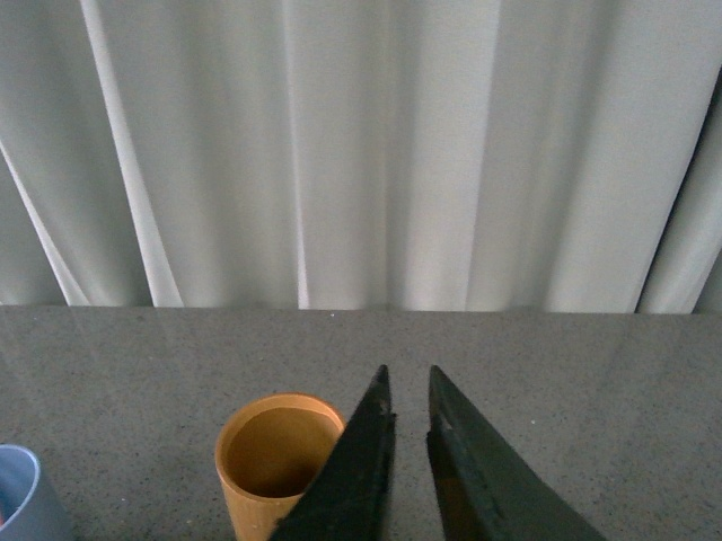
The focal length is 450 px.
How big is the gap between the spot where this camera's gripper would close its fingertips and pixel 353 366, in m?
0.421

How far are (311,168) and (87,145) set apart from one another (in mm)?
269

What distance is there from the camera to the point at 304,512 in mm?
61

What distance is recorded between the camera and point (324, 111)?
1.500 feet

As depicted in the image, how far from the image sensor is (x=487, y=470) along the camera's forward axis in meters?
0.068

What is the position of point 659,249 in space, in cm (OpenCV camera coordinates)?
(37.9, -3.4, 56.7)

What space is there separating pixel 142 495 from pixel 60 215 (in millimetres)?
347

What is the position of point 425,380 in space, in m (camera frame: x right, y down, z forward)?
(0.071, 0.115, 0.494)

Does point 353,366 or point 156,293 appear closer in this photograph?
point 353,366

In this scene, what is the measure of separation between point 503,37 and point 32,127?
49.3 centimetres

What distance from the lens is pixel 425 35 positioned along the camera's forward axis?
1.414 feet

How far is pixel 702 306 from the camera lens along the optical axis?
60.2 centimetres

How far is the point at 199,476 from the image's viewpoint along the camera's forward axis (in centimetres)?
39.7

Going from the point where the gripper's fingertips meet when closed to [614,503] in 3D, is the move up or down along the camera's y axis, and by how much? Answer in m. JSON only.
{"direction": "down", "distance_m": 0.168}

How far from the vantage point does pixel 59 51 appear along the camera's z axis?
464 mm

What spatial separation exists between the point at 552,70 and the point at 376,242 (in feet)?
0.881

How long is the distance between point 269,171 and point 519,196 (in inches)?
11.69

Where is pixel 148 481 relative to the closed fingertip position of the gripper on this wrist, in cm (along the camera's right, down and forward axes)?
(-19.6, 15.9, 29.3)

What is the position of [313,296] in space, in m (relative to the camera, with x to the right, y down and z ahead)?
(-0.064, 0.027, 0.596)

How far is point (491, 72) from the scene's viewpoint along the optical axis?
436mm

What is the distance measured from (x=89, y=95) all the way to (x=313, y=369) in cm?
39.4

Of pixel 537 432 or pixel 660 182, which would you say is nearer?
pixel 537 432

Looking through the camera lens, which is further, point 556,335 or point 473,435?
point 556,335

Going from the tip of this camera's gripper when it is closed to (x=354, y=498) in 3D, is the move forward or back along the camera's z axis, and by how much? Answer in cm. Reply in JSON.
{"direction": "back", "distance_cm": 3.7}

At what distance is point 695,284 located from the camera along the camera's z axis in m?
0.570

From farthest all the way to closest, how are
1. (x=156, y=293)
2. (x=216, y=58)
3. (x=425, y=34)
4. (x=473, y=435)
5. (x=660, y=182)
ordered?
(x=156, y=293)
(x=660, y=182)
(x=216, y=58)
(x=425, y=34)
(x=473, y=435)

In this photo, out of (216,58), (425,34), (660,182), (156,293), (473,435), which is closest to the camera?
(473,435)
